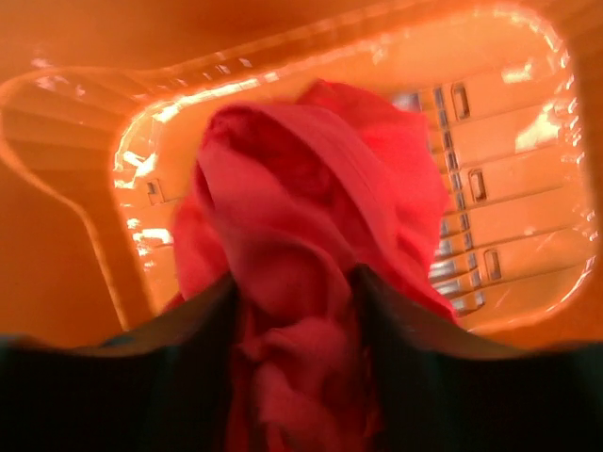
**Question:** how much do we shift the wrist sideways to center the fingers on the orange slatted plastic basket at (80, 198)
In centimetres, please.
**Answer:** Left: 14.6 centimeters

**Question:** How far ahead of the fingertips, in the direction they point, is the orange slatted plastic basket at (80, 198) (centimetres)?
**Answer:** 8.9 centimeters

